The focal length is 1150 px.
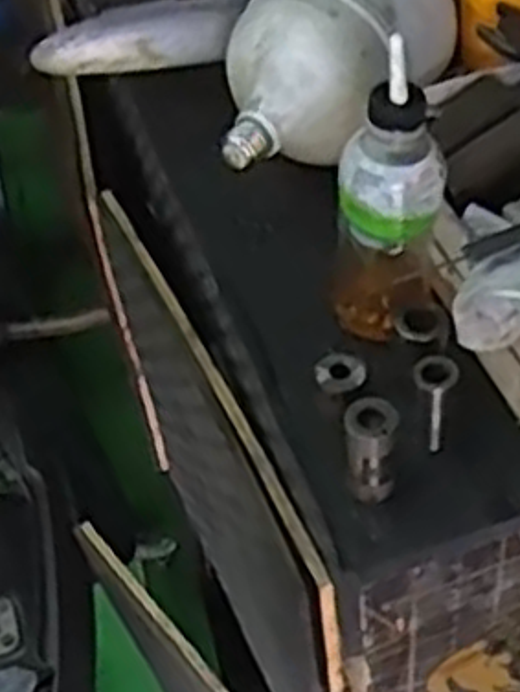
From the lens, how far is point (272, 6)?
73.9cm

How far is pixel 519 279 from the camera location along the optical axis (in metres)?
0.576

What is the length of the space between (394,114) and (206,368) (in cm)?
22.1

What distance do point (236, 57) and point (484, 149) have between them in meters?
0.172

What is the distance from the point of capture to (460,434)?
629 millimetres

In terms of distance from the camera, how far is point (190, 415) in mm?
823

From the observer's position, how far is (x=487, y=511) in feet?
1.934

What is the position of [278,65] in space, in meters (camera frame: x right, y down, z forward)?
(0.012, -0.170, 0.709)

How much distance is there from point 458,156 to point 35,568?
0.606m

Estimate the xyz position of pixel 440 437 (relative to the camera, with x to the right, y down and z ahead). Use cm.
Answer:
(9.9, 5.1, 62.4)

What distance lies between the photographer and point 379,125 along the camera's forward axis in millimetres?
601

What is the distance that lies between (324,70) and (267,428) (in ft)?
0.722

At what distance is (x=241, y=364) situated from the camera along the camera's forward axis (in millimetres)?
732

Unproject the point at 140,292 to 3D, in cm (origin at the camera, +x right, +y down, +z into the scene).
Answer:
(-8.4, -3.7, 83.4)

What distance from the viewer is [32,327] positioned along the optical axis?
170.1cm

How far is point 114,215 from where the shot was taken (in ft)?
2.780

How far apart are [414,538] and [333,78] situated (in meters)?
0.291
